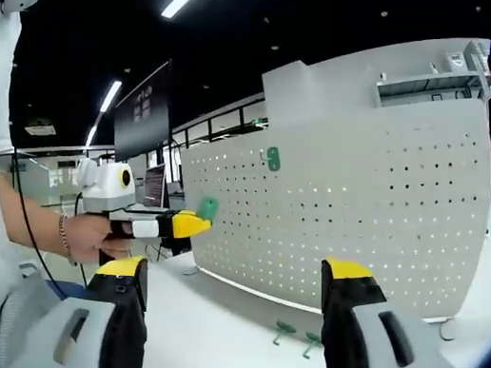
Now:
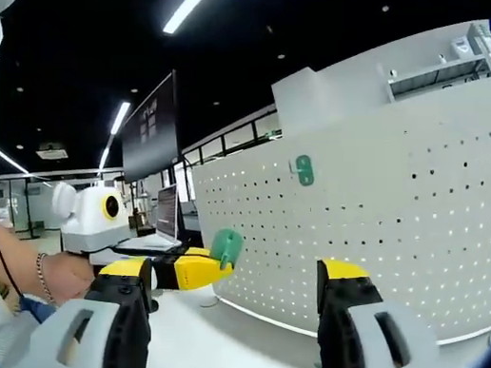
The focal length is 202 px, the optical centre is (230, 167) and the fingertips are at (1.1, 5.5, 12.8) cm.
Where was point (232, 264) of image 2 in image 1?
[211, 221]
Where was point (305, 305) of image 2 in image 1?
[271, 272]
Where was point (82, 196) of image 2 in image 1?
[104, 169]
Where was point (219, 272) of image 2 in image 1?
[202, 225]
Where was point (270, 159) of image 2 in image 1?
[248, 147]
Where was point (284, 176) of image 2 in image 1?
[258, 162]
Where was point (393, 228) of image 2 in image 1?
[359, 213]
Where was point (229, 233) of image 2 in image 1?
[210, 199]
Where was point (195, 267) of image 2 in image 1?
[185, 222]
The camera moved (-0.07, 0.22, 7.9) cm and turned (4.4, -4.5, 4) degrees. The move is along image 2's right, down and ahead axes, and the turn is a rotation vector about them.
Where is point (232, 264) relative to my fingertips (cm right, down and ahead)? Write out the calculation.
Match in image 1: (211, 221)
Lens distortion: too large to triangulate
Depth by eye: about 16.5 cm
Right of the camera: about 0.2 cm
Down from the camera: about 8.7 cm
Offset = (right, down, depth) - fingertips = (0.2, 8.7, 16.5) - (1.1, 5.5, 12.8) = (-0.9, 3.2, 3.7) cm
Between the fingers? no
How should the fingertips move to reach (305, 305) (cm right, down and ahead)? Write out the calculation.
Match in image 1: (271, 272)
Lens distortion: too large to triangulate
Depth by eye: about 27.6 cm
Right of the camera: about 13.2 cm
Down from the camera: about 24.4 cm
Offset = (right, down, depth) - fingertips = (13.2, 24.4, 27.6) - (1.1, 5.5, 12.8) = (12.1, 18.9, 14.8) cm
Between the fingers? no
